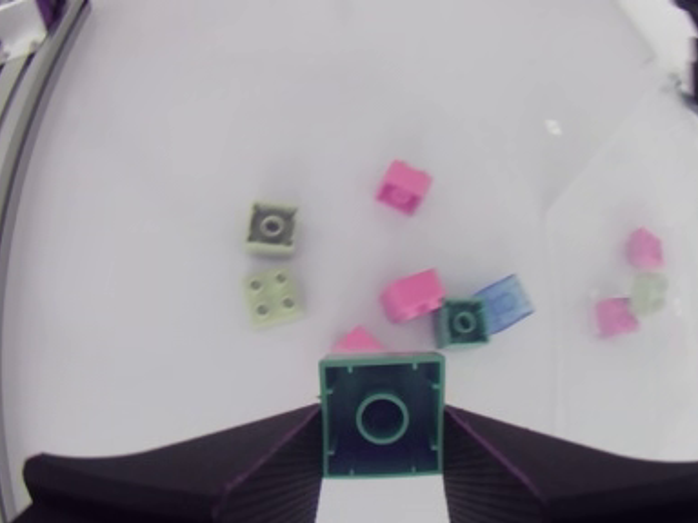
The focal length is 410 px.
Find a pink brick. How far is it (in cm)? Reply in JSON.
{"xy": [402, 189], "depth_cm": 28.0}
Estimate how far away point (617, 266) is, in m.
0.342
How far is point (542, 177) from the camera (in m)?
0.353
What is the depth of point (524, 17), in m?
0.447
